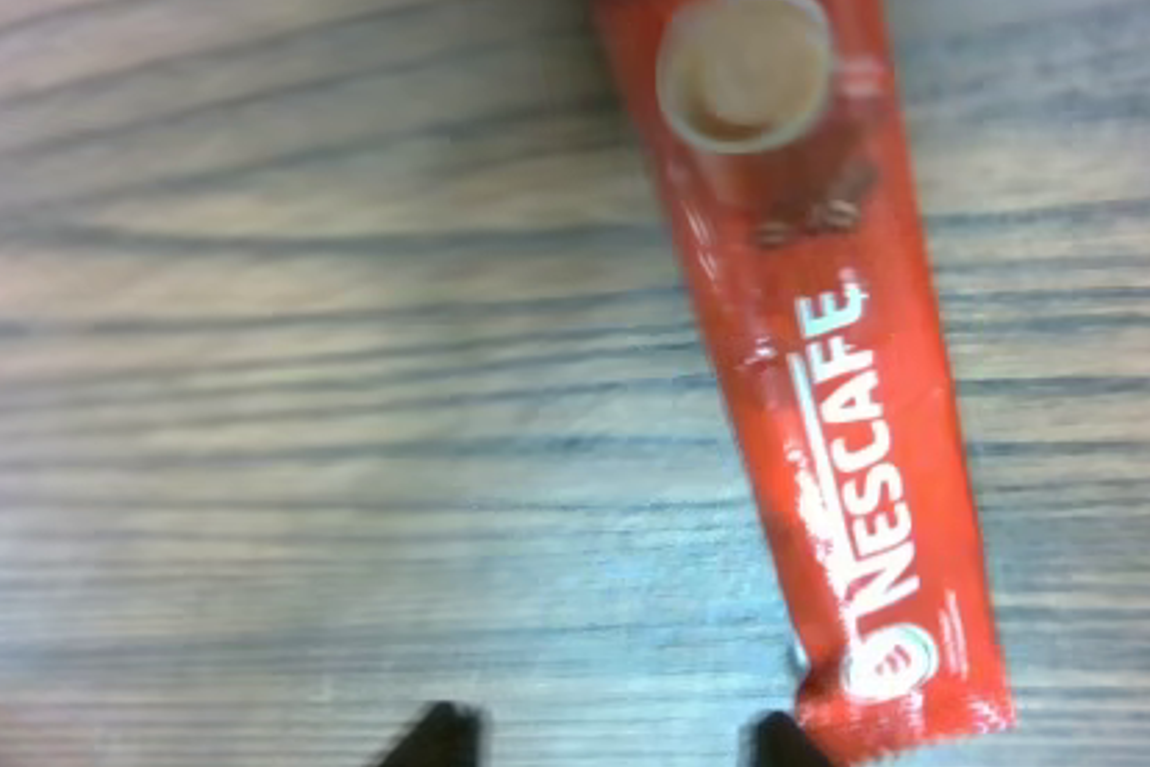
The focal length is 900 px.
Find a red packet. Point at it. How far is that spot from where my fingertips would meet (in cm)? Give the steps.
Where the fingertips would meet: at (618, 761), depth ~ 9.5 cm
Red packet: at (743, 29), depth ~ 9.7 cm
Ahead = object depth - fingertip depth = 9.7 - 9.5 = 0.2 cm
Right of the fingertips ~ 1.4 cm
Down from the fingertips ~ -7.8 cm
Straight-line distance = sqrt(ahead**2 + right**2 + down**2) = sqrt(0.2**2 + 1.4**2 + (-7.8)**2) = 7.9 cm
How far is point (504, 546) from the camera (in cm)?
13.9
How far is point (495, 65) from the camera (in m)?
0.107
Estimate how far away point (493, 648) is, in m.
0.149
